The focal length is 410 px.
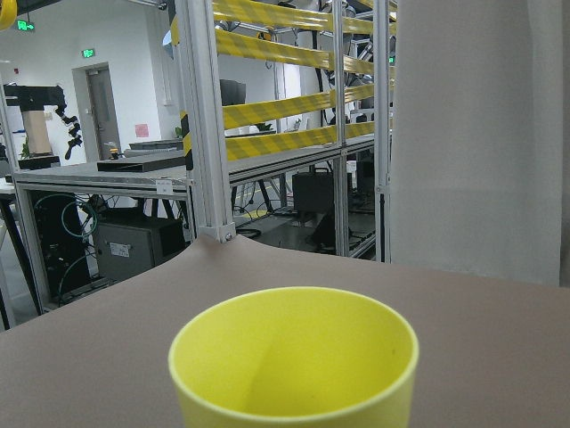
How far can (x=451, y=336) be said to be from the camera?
11.76 inches

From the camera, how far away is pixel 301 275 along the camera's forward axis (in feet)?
1.404

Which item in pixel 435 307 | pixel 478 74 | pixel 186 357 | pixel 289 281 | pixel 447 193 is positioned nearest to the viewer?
pixel 186 357

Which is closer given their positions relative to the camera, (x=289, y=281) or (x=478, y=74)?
(x=289, y=281)

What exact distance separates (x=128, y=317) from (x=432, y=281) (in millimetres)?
281

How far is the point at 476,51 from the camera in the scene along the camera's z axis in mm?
847

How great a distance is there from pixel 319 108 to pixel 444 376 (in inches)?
76.92

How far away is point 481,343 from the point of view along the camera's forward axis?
28.7cm

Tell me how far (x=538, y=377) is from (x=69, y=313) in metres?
0.375

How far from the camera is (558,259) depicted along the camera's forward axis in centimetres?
79.7

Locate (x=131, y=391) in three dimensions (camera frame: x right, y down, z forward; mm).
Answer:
(-98, 112, 263)

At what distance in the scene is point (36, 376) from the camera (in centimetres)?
28.5

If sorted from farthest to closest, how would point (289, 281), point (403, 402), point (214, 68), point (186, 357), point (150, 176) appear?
point (150, 176) → point (214, 68) → point (289, 281) → point (186, 357) → point (403, 402)

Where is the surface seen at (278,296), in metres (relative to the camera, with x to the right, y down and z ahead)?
(-0.003, 0.033, 0.167)

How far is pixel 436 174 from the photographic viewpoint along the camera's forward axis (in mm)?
931

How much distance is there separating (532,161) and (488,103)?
0.486 ft

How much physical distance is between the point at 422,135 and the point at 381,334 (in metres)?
0.850

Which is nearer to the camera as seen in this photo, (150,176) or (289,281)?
(289,281)

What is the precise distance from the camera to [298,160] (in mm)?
1833

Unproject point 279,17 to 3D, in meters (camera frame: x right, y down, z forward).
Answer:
(-0.024, -0.837, 1.745)

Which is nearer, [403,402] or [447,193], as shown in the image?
[403,402]

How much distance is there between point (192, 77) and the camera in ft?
1.625
